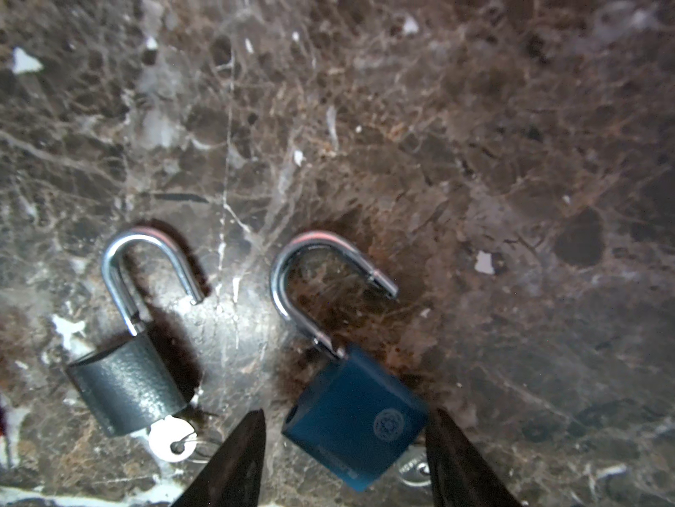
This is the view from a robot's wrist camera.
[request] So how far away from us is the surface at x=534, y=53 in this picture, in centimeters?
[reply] The depth is 8 centimeters.
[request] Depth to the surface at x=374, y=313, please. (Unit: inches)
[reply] Close to 4 inches.
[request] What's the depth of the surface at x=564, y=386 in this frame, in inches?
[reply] Estimated at 4 inches.
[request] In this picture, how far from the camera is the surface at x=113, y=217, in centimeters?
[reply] The surface at x=113, y=217 sits about 9 centimeters away.
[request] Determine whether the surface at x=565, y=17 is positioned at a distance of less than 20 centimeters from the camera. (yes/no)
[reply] Yes
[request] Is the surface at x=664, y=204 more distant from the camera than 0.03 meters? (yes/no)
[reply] Yes
